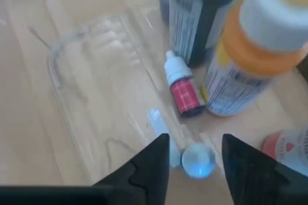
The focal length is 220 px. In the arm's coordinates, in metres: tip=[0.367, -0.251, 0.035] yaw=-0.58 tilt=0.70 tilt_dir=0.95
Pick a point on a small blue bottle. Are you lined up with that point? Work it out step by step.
Small blue bottle: at (196, 160)
Spot straight below the gripper: (194, 152)
Offset right in the picture ~ 0.000 m
Offset up in the picture ~ -0.004 m
Picture right, in the arm's axes = (cos(yaw), sin(yaw)) = (cos(-0.58), sin(-0.58)) = (0.836, -0.548)
Picture up, in the arm's axes = (-sin(yaw), cos(yaw)) = (0.548, 0.836)
Move = offset right * picture right + offset up * picture up = 0.000 * (0.836, -0.548) + (-0.004) * (0.548, 0.836) = (-0.002, -0.003) m
Goal = tip + move = (0.367, -0.251) + (-0.002, -0.003) = (0.365, -0.254) m
Distance to move = sqrt((-0.002)**2 + (-0.003)**2) = 0.004 m
Lined up (within 0.02 m)? 0.004 < 0.02, so yes
